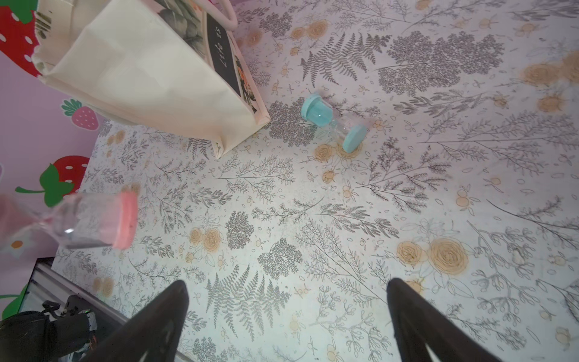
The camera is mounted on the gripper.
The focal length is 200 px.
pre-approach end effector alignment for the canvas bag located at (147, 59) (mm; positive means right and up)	[-154, 96]
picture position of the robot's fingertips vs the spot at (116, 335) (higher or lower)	higher
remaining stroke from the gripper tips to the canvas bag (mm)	188
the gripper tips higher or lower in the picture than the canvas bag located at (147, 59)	lower
